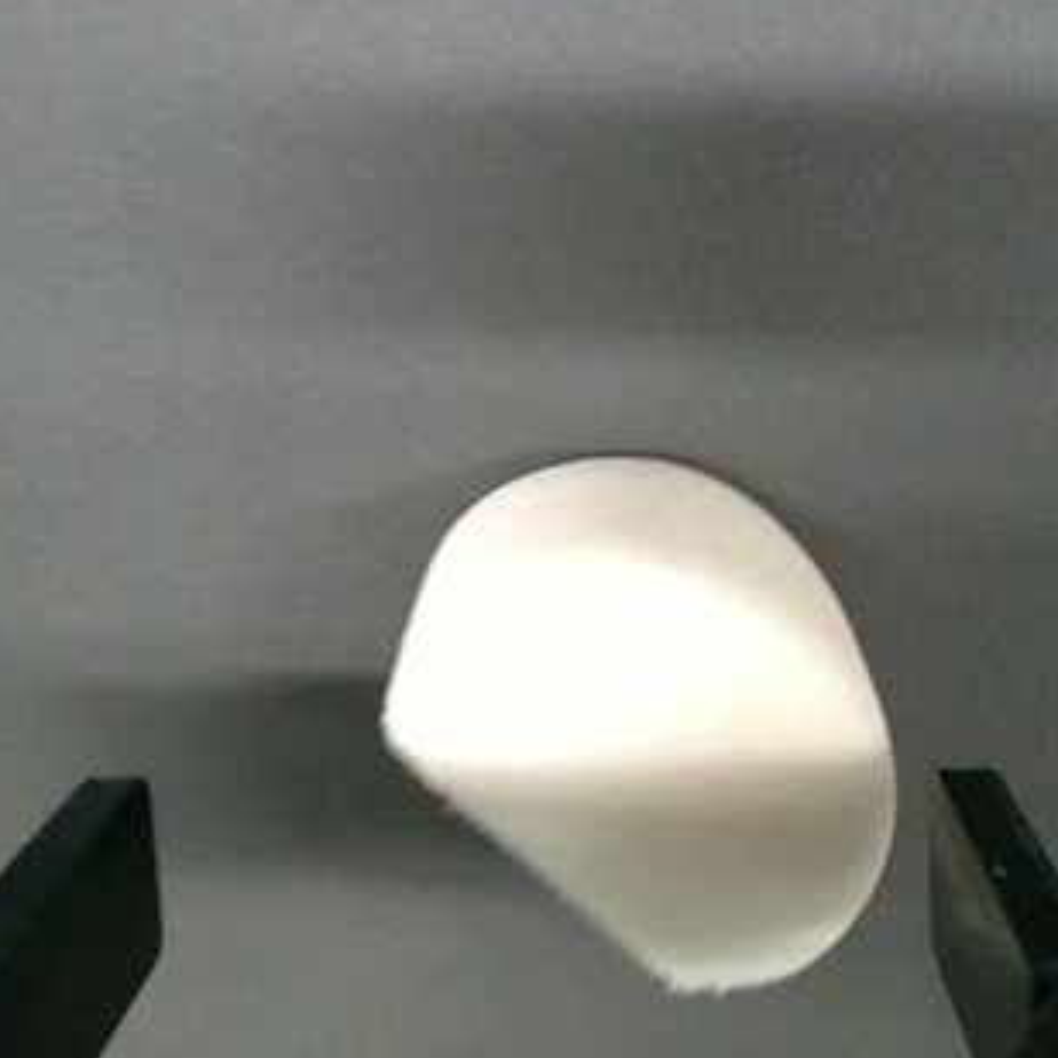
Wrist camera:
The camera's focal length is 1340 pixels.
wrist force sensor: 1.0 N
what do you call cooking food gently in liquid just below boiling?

simmering

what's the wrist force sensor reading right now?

the wrist force sensor reads 1.0 N.

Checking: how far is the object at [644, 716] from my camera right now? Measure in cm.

15.2cm.

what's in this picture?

a smooth, pale rounded object with one straight, slightly fuzzy edge sits on a grey surface between two dark gripper fingers.

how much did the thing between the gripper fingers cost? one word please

unknown

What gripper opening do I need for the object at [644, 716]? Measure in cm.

6.5cm.

